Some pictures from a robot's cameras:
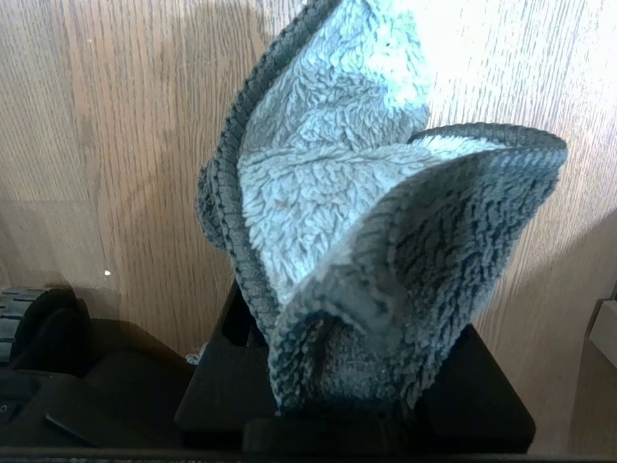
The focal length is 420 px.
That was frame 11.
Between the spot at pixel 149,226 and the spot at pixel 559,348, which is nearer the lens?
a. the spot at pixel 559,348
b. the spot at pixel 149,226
b.
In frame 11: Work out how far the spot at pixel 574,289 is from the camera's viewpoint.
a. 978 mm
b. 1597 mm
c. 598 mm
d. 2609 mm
c.
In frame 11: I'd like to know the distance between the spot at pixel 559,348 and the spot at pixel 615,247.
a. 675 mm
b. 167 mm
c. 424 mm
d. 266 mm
b.
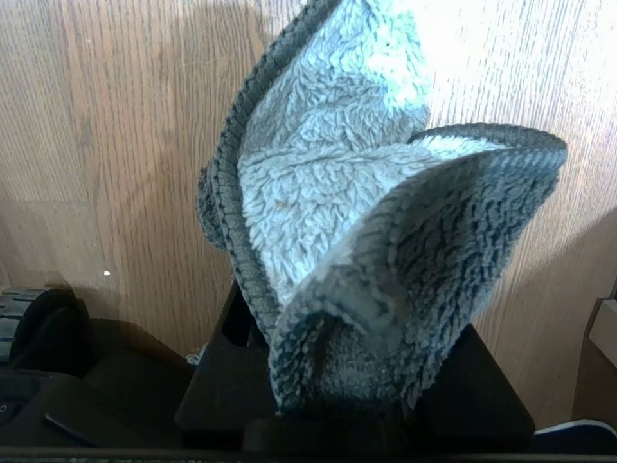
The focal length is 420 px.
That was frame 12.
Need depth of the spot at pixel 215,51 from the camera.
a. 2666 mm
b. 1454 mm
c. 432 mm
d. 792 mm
c.
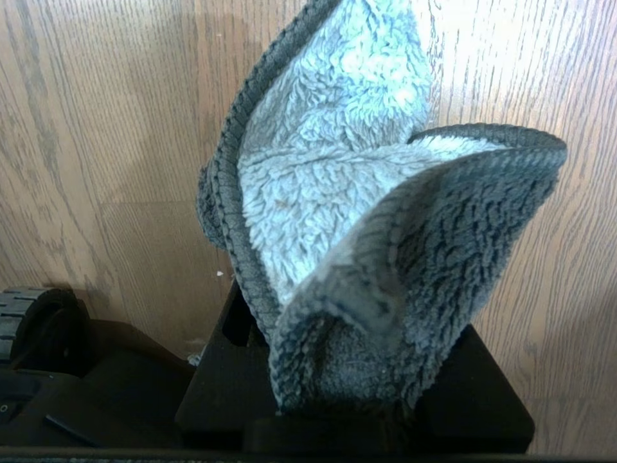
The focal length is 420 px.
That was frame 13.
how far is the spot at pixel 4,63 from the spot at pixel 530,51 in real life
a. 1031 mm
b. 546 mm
b.
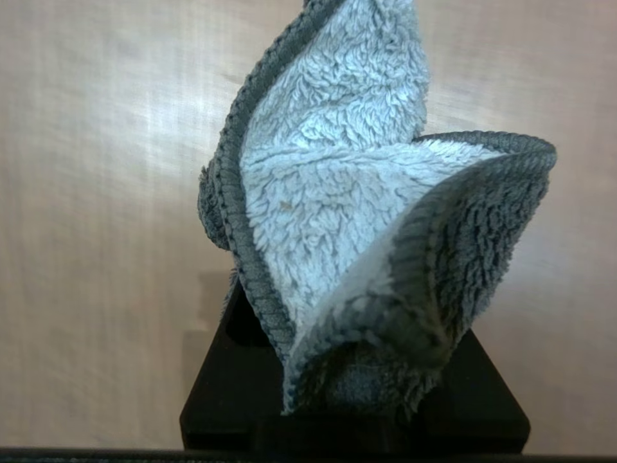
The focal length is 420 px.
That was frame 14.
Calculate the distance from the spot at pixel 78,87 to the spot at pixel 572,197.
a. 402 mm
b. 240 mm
b.
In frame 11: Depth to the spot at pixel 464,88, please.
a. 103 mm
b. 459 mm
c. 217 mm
b.
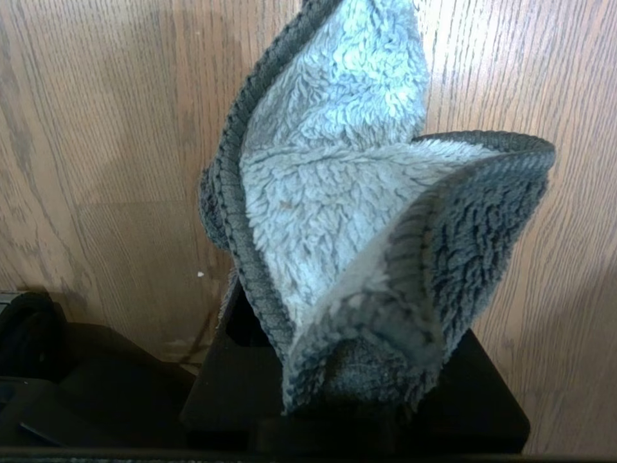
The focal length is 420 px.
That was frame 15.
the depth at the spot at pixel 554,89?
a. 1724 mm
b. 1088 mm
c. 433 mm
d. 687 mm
c.
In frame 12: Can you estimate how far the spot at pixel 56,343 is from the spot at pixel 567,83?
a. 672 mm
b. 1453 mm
a.
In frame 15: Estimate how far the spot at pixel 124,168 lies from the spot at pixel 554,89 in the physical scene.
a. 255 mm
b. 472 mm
b.
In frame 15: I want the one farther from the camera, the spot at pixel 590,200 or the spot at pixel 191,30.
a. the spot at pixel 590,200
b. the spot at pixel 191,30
a.
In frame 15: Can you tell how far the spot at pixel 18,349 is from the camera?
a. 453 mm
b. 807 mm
a.
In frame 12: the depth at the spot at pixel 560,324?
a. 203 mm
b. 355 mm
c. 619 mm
c.
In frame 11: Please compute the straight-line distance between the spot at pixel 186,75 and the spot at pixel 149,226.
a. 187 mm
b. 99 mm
a.
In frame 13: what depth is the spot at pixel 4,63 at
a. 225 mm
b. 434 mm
b.
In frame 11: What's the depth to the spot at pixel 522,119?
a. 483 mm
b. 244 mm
a.
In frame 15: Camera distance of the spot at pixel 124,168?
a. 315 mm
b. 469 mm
b.
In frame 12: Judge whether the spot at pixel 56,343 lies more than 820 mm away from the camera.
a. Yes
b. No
b.
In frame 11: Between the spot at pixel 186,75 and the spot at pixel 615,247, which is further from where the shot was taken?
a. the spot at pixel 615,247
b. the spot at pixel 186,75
a.
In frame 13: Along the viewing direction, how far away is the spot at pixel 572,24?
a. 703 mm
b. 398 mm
b.
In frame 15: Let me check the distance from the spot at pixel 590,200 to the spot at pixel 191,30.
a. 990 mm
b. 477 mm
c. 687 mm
b.
